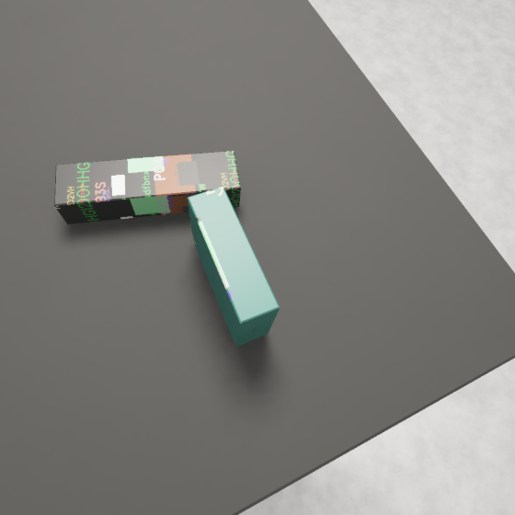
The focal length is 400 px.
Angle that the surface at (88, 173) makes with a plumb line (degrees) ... 90
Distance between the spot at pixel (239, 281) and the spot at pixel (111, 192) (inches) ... 4.8
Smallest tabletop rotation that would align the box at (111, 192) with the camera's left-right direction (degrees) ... 10
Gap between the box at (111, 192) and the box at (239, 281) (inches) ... 0.8
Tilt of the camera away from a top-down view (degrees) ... 25
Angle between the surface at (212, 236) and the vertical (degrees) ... 90
